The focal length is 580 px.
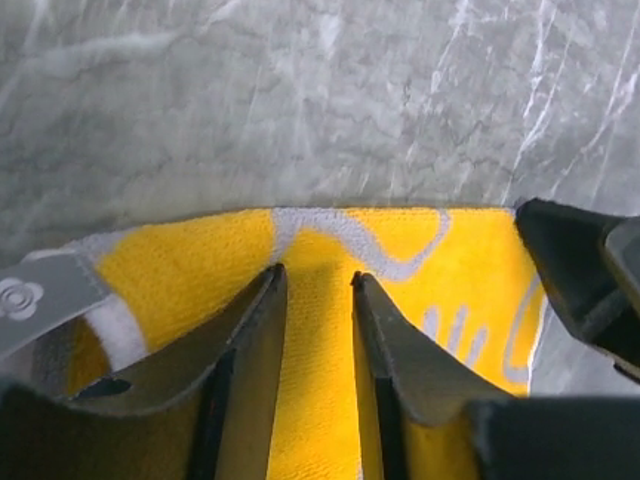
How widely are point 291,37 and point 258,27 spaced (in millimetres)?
11

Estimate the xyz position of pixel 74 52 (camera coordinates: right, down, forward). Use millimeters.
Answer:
(-45, -35, 106)

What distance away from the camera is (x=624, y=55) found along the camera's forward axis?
324 mm

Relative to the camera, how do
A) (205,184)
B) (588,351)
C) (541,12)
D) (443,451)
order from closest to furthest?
1. (443,451)
2. (205,184)
3. (541,12)
4. (588,351)

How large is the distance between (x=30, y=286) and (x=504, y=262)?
0.631 feet

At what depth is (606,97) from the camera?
0.314m

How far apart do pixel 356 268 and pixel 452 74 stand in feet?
0.262

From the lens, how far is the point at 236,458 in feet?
0.354

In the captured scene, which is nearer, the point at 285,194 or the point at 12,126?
the point at 12,126

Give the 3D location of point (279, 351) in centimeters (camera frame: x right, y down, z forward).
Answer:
(-1.0, 2.8, 14.7)

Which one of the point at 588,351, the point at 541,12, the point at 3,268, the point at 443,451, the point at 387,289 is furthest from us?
the point at 588,351

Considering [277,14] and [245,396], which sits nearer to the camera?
[245,396]

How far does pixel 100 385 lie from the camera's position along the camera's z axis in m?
0.078

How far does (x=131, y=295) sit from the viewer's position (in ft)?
0.380

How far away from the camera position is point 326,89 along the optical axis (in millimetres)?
155

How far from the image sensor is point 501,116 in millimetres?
230

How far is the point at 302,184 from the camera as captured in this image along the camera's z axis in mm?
157

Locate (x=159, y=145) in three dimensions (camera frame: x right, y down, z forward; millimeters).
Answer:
(-34, -20, 123)

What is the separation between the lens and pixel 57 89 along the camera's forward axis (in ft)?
0.346

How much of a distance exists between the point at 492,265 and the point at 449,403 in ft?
0.574

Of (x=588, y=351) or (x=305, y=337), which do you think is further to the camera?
(x=588, y=351)

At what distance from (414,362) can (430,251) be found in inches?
4.49

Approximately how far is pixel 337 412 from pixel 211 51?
11.0 cm
